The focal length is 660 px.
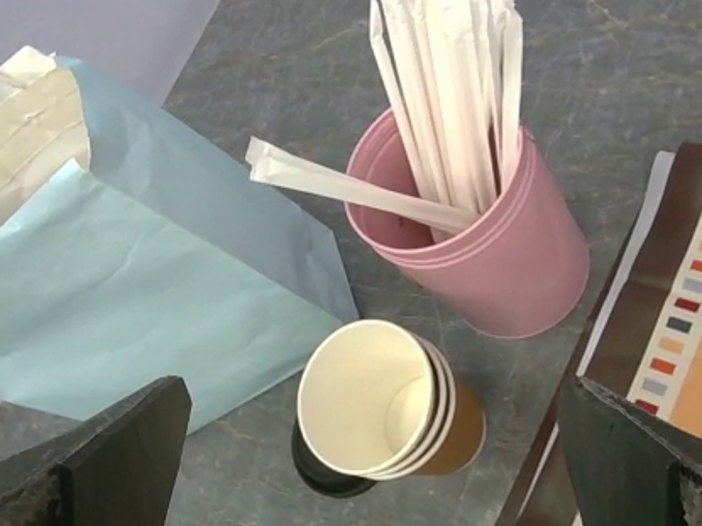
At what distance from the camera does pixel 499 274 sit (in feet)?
1.231

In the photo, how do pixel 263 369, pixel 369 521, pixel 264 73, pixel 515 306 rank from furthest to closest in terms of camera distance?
pixel 264 73
pixel 263 369
pixel 369 521
pixel 515 306

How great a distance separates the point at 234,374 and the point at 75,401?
0.117 meters

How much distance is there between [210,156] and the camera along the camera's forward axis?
0.443 meters

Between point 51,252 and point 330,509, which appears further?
point 330,509

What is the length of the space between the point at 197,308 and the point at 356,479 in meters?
0.169

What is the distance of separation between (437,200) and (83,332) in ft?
0.793

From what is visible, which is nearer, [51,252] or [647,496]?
[647,496]

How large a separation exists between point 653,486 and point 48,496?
87 mm

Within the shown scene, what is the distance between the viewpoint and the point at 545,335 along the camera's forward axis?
17.74 inches

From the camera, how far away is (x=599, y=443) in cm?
12.0

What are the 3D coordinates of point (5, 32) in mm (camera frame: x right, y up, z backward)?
(-366, 243, -728)

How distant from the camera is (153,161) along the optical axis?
37.5 cm

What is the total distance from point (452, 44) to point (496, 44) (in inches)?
1.05

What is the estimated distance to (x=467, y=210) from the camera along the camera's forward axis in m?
0.408

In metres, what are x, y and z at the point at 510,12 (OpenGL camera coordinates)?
(0.072, 0.112, -0.300)

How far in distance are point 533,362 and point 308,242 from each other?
19.6cm

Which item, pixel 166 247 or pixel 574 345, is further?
pixel 574 345

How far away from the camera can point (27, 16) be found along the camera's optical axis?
29.11 inches

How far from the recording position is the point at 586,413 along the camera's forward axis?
0.420 ft

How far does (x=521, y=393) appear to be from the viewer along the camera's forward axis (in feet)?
1.454

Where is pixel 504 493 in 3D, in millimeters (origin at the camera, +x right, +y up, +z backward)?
(101, -151, -422)

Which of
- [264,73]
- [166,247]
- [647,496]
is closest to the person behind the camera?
[647,496]
